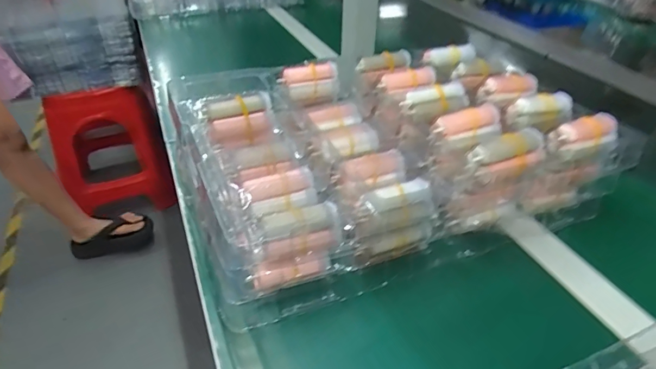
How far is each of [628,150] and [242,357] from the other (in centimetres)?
39.7

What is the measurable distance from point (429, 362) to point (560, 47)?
4.236ft

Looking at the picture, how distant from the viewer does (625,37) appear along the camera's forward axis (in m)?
1.084

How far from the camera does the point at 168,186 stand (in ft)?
3.645

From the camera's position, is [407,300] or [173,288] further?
[173,288]

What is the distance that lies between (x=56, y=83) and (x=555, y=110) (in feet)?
2.820

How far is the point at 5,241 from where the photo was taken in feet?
3.381

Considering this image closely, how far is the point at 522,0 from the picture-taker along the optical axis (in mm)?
1355

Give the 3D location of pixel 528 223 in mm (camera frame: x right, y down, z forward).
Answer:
(196, 39, 424)

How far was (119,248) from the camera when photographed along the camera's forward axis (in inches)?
43.34

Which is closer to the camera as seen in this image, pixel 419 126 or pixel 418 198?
pixel 418 198

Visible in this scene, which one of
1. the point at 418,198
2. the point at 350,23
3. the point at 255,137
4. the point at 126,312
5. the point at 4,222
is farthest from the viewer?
the point at 126,312

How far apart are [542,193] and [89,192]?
3.374 feet

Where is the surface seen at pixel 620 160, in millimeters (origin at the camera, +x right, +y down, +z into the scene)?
(279, -23, 414)

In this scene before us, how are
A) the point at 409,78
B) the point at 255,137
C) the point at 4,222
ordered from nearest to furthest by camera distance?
the point at 255,137 < the point at 409,78 < the point at 4,222

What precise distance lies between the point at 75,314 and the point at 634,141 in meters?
1.216

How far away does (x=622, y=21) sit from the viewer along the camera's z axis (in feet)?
3.517

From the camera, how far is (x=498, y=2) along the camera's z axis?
1.450 m

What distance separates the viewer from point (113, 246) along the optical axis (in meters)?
1.093

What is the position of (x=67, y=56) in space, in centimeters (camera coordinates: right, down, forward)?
(-46.6, -22.8, 77.4)

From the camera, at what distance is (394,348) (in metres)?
0.410

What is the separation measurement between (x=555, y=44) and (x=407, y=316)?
4.243ft

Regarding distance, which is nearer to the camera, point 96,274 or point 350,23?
point 350,23
